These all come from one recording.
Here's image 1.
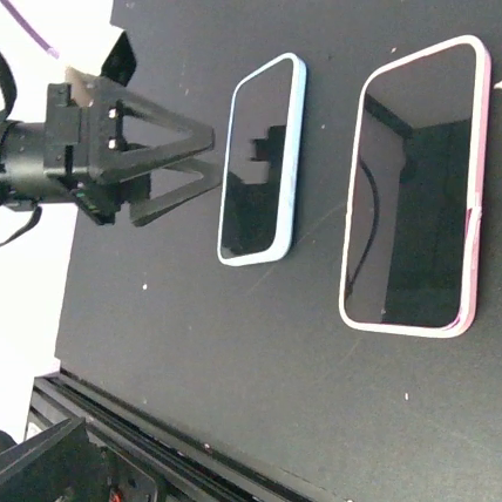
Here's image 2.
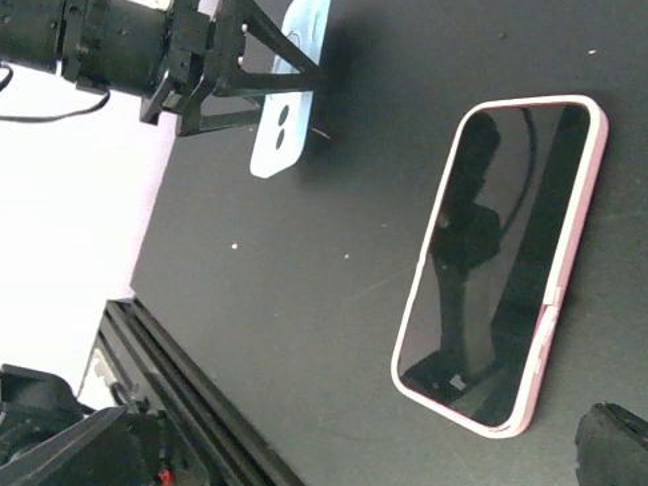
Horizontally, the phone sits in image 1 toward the right.
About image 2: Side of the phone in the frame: right.
